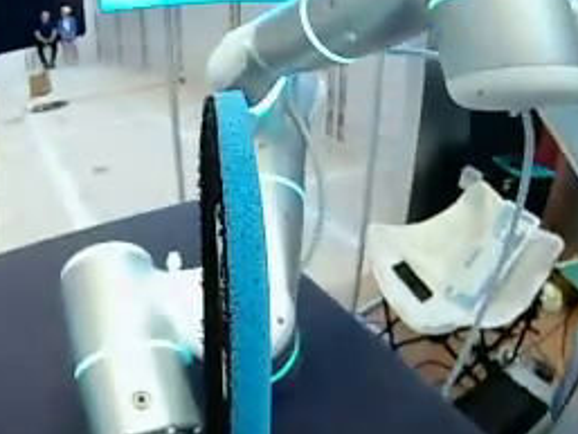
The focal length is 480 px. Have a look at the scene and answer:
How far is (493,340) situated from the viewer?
5.119 ft

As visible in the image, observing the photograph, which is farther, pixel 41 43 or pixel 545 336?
pixel 41 43

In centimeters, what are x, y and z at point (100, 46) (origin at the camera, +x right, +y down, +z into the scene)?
(-288.0, -278.5, 675.8)

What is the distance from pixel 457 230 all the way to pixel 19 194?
2936 millimetres

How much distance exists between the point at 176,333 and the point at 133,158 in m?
3.476

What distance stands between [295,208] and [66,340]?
1.259ft

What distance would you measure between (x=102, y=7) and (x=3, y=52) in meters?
6.506

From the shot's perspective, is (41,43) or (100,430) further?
(41,43)

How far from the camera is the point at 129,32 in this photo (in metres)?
6.175

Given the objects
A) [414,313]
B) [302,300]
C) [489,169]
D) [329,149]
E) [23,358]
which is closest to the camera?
[23,358]

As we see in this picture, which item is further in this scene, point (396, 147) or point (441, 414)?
point (396, 147)

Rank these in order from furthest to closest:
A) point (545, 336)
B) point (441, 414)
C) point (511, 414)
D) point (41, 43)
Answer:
point (41, 43) → point (545, 336) → point (511, 414) → point (441, 414)

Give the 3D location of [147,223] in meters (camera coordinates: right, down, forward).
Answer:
(-0.291, 0.010, 0.952)

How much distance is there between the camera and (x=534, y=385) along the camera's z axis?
1123 millimetres

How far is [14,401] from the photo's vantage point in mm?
508

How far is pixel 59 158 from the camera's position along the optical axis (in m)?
3.657

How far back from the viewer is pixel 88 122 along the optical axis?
459.7 cm

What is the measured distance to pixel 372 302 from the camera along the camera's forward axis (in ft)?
6.454

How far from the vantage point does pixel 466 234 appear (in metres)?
1.563

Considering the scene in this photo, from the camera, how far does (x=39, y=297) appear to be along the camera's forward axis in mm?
711

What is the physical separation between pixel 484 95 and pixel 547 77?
0.178ft

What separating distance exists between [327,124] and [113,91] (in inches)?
122.16

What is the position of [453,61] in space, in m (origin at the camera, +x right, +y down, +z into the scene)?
(0.129, -0.125, 0.348)
